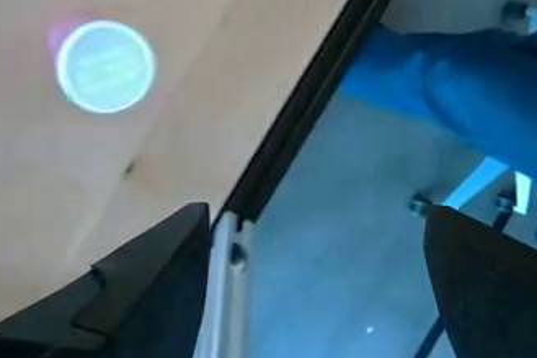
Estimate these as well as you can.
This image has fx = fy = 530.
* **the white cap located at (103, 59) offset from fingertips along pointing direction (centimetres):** 8.1
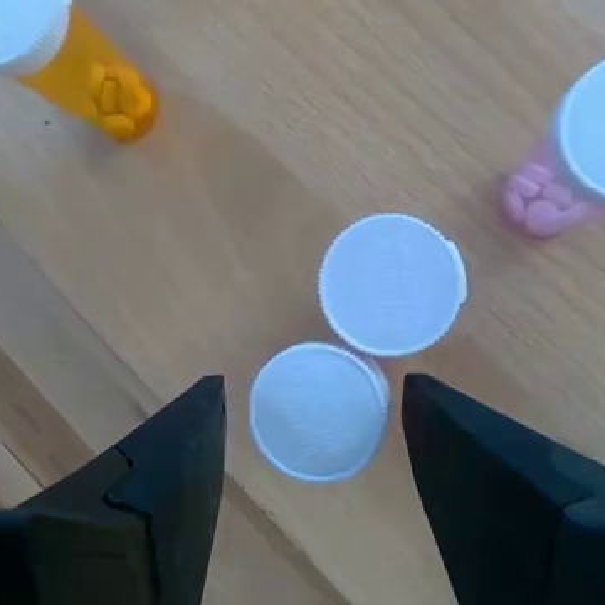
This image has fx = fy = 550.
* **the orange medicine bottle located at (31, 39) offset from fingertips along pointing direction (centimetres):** 3.2
